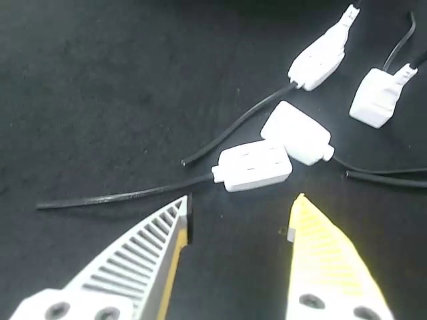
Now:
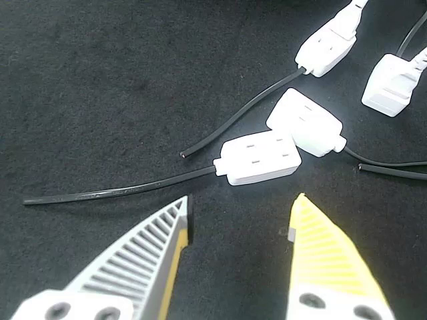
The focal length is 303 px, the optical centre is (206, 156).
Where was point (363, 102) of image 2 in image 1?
[350, 114]
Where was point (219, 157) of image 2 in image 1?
[217, 164]
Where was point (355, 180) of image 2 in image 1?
[343, 186]
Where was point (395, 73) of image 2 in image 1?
[381, 87]
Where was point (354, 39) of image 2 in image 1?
[343, 54]
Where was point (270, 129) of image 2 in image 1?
[264, 138]
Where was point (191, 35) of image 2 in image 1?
[192, 51]
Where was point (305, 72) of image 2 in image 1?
[296, 86]
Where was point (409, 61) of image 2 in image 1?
[393, 74]
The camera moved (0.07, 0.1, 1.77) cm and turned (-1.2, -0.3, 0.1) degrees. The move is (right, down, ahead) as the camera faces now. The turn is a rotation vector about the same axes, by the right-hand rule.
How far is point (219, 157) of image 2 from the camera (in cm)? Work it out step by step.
Match in image 1: (217, 164)
Lens distortion: small
Without the rotation = (217, 164) rotated by (1.2, 0.3, -0.1) degrees = (219, 158)
Disparity in y = 158 − 157 = 1 px, too small to triangulate
Depth ≈ 21.9 cm
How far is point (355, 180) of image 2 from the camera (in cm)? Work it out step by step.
Match in image 1: (343, 186)
Lens distortion: small
Without the rotation = (343, 186) rotated by (1.2, 0.3, -0.1) degrees = (345, 179)
Disparity in x = 345 − 355 = -10 px
Pixels from centre = 345 − 206 = 139 px
Depth = (focal length × move right − pixels from centre × move ahead) / disparity = (303 × 0.07 − 139 × 1.77) / (-10) = (21.21 − 246.03) / (-10) = -224.82 / (-10) = 22.5 cm
